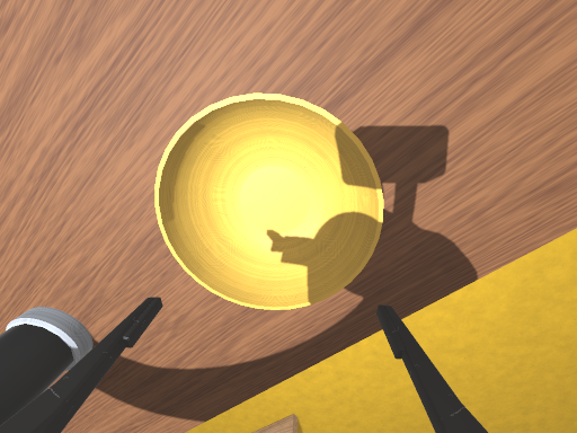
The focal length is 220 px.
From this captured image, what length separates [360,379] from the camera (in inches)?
48.67

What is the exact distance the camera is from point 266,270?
200mm

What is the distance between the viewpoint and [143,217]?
0.695ft

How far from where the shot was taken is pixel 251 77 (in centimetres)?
16.3

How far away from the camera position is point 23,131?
0.620ft

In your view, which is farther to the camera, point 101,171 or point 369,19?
point 101,171

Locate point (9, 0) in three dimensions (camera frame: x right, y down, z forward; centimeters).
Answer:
(-19.8, -15.4, 15.5)

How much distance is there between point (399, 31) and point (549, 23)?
0.307 ft

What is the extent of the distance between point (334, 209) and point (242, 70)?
0.416 ft

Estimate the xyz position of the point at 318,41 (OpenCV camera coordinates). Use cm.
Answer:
(2.1, -12.2, 15.2)

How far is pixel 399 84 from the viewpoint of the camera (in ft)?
0.519

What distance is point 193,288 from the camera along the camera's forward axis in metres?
0.240

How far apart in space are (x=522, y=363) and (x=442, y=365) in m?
0.382

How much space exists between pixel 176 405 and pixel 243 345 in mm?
173

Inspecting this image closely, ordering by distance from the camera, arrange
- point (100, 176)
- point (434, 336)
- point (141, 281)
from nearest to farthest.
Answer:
point (100, 176) < point (141, 281) < point (434, 336)

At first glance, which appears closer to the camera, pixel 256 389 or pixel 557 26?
pixel 557 26

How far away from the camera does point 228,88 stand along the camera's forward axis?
167 mm
